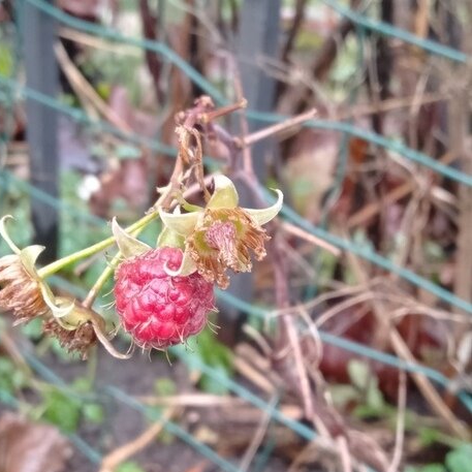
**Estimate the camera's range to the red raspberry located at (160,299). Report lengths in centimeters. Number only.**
20

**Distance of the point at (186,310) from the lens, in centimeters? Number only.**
20

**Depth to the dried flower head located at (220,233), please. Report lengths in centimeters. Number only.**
19

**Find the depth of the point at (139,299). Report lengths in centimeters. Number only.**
20

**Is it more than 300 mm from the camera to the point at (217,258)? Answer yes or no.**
no

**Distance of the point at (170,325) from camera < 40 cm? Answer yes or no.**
yes

